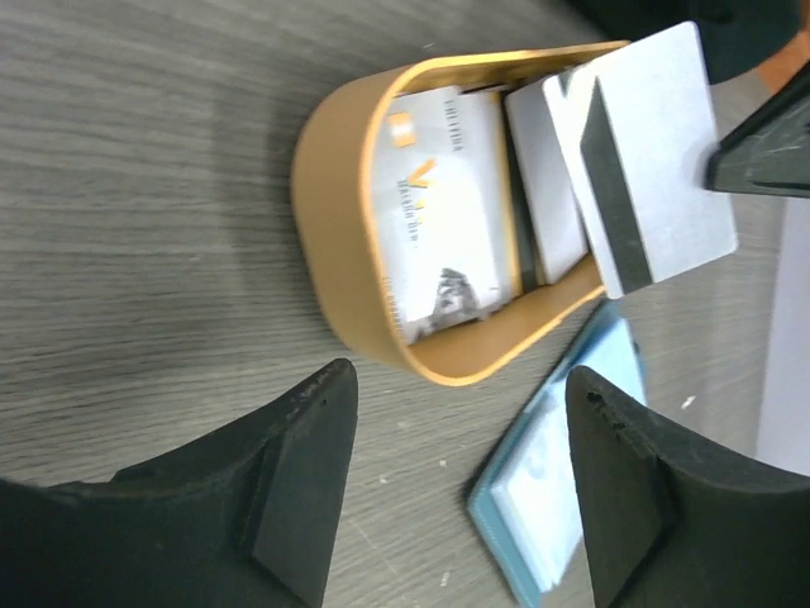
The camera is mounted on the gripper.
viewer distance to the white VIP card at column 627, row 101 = 184 mm.
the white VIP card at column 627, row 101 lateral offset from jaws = 56 mm to the right.
